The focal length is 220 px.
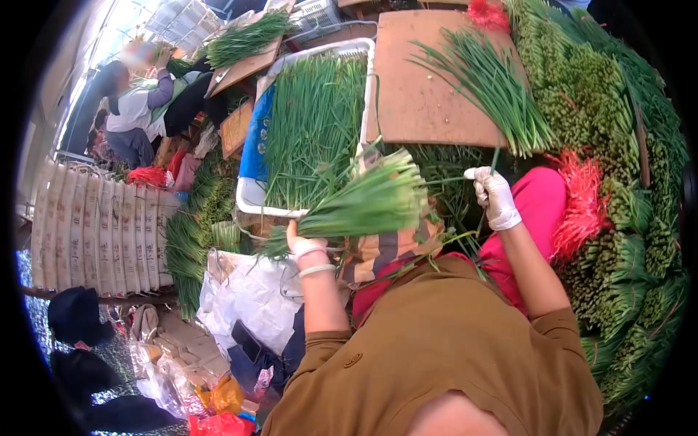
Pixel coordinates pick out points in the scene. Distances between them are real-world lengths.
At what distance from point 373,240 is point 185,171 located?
1.346 m

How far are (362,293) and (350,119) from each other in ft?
1.736

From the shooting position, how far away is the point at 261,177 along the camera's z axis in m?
0.795

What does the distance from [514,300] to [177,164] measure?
66.13 inches

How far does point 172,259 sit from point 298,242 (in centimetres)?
110.2

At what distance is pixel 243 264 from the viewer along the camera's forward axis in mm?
644

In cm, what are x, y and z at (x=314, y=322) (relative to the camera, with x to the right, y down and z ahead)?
(-8.0, 19.6, 38.6)

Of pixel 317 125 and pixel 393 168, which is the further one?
pixel 317 125

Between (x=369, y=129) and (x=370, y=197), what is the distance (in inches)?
9.48

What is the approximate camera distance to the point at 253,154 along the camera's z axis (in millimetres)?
736

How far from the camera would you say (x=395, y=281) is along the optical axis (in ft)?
1.465

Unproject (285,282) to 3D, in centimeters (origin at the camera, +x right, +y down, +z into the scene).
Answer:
(-20.1, 17.9, 59.1)

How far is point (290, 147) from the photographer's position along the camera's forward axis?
743mm

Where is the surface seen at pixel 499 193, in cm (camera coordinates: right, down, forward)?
(24.8, -4.5, 33.1)

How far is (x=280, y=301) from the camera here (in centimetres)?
57.9

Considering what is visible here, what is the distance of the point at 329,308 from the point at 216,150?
1.351 metres

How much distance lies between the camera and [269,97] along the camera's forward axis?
29.66 inches

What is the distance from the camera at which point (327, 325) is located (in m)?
0.380

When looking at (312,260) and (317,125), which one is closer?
(312,260)

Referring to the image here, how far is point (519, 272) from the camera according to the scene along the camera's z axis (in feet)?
0.982
